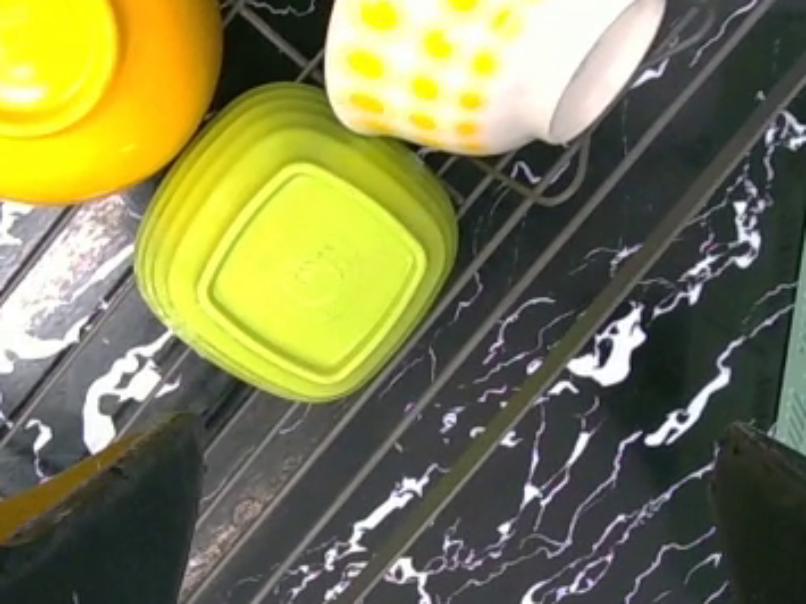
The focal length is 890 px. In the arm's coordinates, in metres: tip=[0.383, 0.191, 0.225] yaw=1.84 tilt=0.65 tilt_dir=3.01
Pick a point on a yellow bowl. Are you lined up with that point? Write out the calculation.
Yellow bowl: at (21, 10)
Going straight down, the gripper lands at: (324, 269)
Error right in the picture ≈ -0.077 m
Error up in the picture ≈ 0.077 m
Picture right, in the arm's axes = (cos(yaw), sin(yaw)) = (cos(1.84), sin(1.84)) = (-0.266, 0.964)
Picture up, in the arm's axes = (-sin(yaw), cos(yaw)) = (-0.964, -0.266)
Move = error right * picture right + error up * picture up = -0.077 * (-0.266, 0.964) + 0.077 * (-0.964, -0.266) = (-0.054, -0.095) m
New position = tip + move = (0.383, 0.191) + (-0.054, -0.095) = (0.329, 0.096) m
Length of the move = sqrt((-0.054)^2 + (-0.095)^2) = 0.109 m
Lined up (within 0.02 m)? 0.109 >= 0.02, so no
